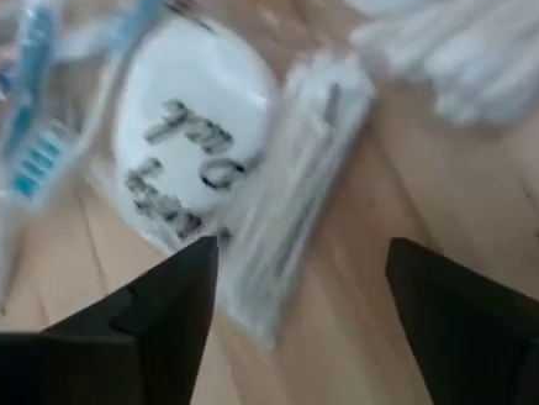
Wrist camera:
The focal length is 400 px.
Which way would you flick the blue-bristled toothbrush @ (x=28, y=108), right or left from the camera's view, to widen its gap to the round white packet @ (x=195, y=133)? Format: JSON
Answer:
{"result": "left"}
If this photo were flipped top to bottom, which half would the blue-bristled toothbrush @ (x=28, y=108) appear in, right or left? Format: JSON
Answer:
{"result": "left"}
